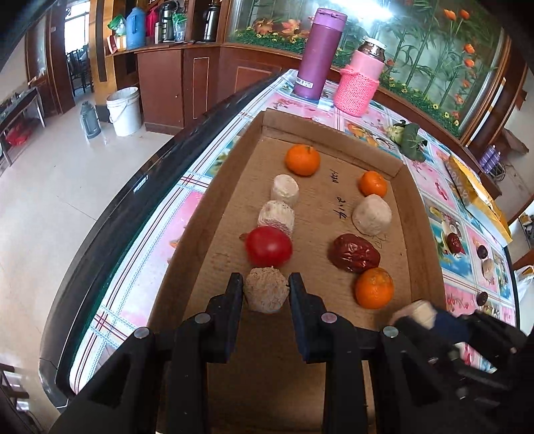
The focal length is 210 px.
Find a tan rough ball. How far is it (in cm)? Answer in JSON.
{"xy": [266, 294], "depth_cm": 11.2}
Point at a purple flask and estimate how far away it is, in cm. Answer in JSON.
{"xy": [319, 53], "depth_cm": 28.8}
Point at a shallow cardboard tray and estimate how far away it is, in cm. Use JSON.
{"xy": [214, 214], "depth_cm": 15.1}
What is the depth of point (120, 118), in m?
1.17
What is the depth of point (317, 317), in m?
0.08
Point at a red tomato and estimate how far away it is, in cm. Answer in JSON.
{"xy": [269, 246], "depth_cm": 13.0}
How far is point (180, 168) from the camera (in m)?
0.19
